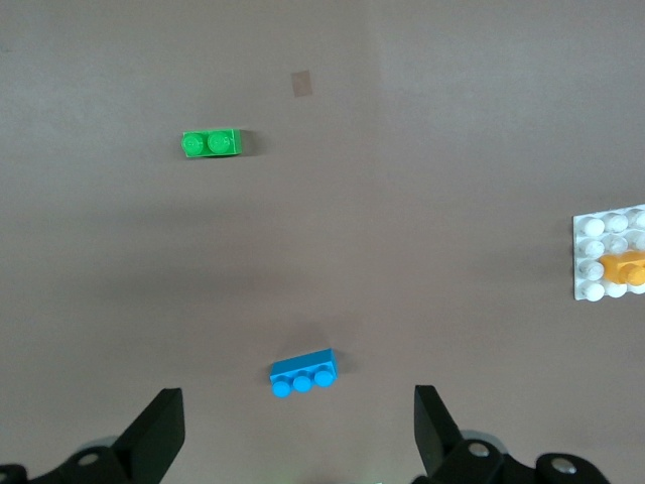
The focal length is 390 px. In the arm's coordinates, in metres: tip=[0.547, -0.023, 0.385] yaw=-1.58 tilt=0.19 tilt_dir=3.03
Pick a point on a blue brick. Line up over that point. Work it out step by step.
Blue brick: pixel (303, 372)
Spot straight below the gripper: (323, 214)
Error right in the image ≈ -0.032 m
Error up in the image ≈ -0.226 m
Image right, in the arm's axes = (cos(yaw), sin(yaw)) = (cos(-1.58), sin(-1.58)) = (-0.009, -1.000)
Image up, in the arm's axes = (-sin(yaw), cos(yaw)) = (1.000, -0.009)
Move = error right × image right + error up × image up = -0.032 × (-0.009, -1.000) + (-0.226) × (1.000, -0.009) = (-0.226, 0.034) m
Goal = tip + move = (0.547, -0.023) + (-0.226, 0.034) = (0.321, 0.011) m
Distance to move = √((-0.226)² + 0.034²) = 0.229 m
Lined up before the move (within 0.02 m)? 0.229 ≥ 0.02, so no
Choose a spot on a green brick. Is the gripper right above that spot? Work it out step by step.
Green brick: pixel (218, 141)
Spot straight below the gripper: (323, 214)
Error right in the image ≈ -0.122 m
Error up in the image ≈ 0.101 m
Image right, in the arm's axes = (cos(yaw), sin(yaw)) = (cos(-1.58), sin(-1.58)) = (-0.009, -1.000)
Image up, in the arm's axes = (-sin(yaw), cos(yaw)) = (1.000, -0.009)
Move = error right × image right + error up × image up = -0.122 × (-0.009, -1.000) + 0.101 × (1.000, -0.009) = (0.102, 0.121) m
Goal = tip + move = (0.547, -0.023) + (0.102, 0.121) = (0.649, 0.098) m
Distance to move = √(0.102² + 0.121²) = 0.158 m
Lined up (within 0.02 m)? 0.158 ≥ 0.02, so no
